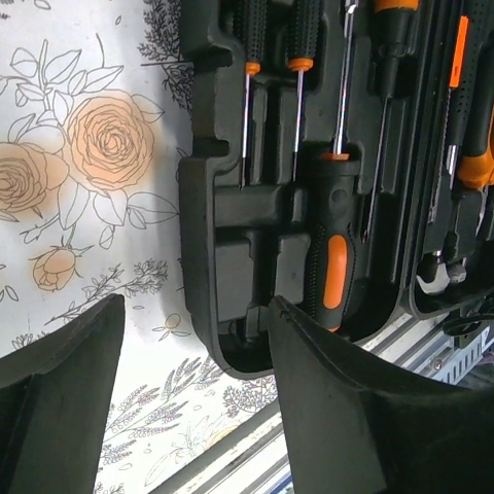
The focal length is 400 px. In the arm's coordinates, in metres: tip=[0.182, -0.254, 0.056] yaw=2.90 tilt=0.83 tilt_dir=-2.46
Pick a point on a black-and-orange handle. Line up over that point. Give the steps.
Black-and-orange handle: pixel (330, 259)
Where the gripper would land: (141, 272)
Error right in the image ≈ 0.089 m
Error up in the image ≈ 0.000 m
Image right, in the arm's axes = (cos(yaw), sin(yaw)) = (cos(2.90), sin(2.90)) = (-0.971, 0.239)
Image up, in the arm's axes = (-sin(yaw), cos(yaw)) = (-0.239, -0.971)
Move = error right * image right + error up * image up = 0.089 * (-0.971, 0.239) + 0.000 * (-0.239, -0.971) = (-0.086, 0.021) m
New position = tip + move = (0.182, -0.254) + (-0.086, 0.021) = (0.096, -0.233) m
Distance to move = sqrt((-0.086)^2 + 0.021^2) = 0.089 m
Lined up to begin with (within 0.02 m)? 0.089 >= 0.02, so no
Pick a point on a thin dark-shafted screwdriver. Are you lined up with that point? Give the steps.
Thin dark-shafted screwdriver: pixel (246, 33)
Where the gripper would land: (141, 272)
Error right in the image ≈ 0.036 m
Error up in the image ≈ 0.100 m
Image right, in the arm's axes = (cos(yaw), sin(yaw)) = (cos(2.90), sin(2.90)) = (-0.971, 0.239)
Image up, in the arm's axes = (-sin(yaw), cos(yaw)) = (-0.239, -0.971)
Move = error right * image right + error up * image up = 0.036 * (-0.971, 0.239) + 0.100 * (-0.239, -0.971) = (-0.059, -0.088) m
New position = tip + move = (0.182, -0.254) + (-0.059, -0.088) = (0.123, -0.342) m
Distance to move = sqrt((-0.059)^2 + (-0.088)^2) = 0.106 m
Lined up (within 0.02 m)? 0.106 >= 0.02, so no
